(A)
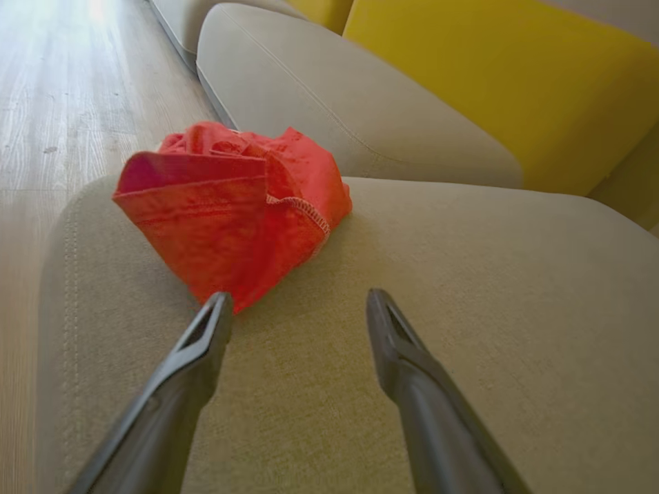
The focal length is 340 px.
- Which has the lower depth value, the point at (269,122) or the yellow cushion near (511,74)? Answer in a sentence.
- The point at (269,122) is in front.
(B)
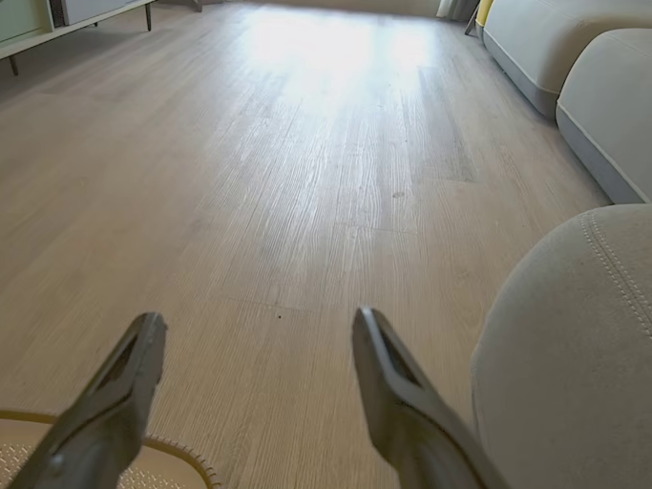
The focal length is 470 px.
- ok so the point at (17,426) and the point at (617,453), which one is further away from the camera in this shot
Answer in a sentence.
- The point at (17,426) sits farther back.
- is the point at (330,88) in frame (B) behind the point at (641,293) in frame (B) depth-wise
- yes
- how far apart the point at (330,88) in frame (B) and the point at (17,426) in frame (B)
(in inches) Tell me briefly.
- Roughly 65.5in.
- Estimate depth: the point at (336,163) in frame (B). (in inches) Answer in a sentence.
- The point at (336,163) in frame (B) sits about 51.3in away.
